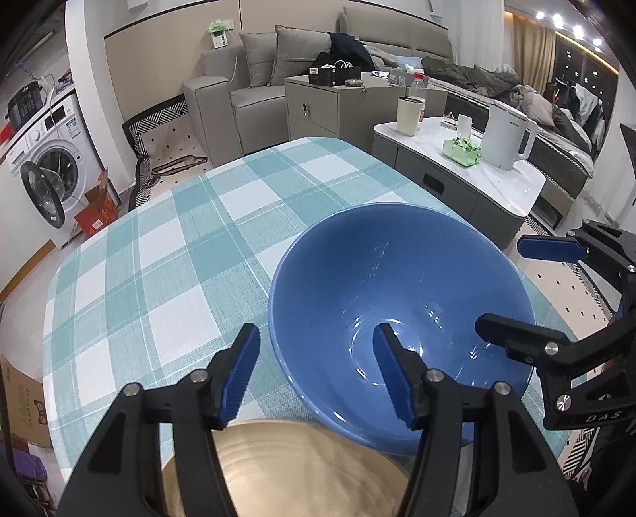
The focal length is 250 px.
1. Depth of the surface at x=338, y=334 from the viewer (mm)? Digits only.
167
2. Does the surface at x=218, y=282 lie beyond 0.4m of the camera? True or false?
false
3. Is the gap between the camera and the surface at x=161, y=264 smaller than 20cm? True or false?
false
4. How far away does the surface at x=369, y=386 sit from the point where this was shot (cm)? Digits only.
15.3
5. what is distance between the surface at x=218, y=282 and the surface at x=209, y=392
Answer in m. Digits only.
0.206
